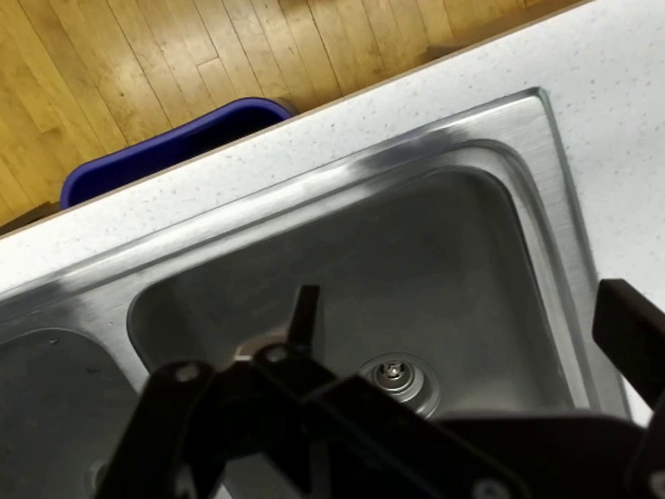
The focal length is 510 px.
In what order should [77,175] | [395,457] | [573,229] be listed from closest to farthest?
[395,457], [573,229], [77,175]

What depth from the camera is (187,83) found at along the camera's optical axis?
120.6 cm

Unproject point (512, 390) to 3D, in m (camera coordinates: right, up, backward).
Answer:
(0.228, -0.179, -0.631)

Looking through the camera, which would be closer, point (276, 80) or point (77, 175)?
point (77, 175)

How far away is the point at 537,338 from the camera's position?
0.502 m

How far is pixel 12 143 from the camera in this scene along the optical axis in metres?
1.265

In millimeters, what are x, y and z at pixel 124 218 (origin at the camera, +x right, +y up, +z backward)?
(-167, 25, -418)

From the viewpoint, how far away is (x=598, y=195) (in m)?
0.408

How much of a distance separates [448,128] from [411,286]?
0.239 meters

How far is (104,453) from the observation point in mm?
671

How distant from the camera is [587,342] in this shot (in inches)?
17.90

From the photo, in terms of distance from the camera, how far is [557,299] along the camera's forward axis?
1.459 ft

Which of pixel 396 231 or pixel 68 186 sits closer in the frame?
pixel 396 231

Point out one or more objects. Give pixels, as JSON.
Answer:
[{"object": "can", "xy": [259, 344]}]

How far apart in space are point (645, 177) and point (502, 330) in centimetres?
26.0

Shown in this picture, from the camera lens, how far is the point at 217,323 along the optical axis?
59.1cm

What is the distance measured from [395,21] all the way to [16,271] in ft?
3.210

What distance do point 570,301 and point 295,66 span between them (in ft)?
3.063
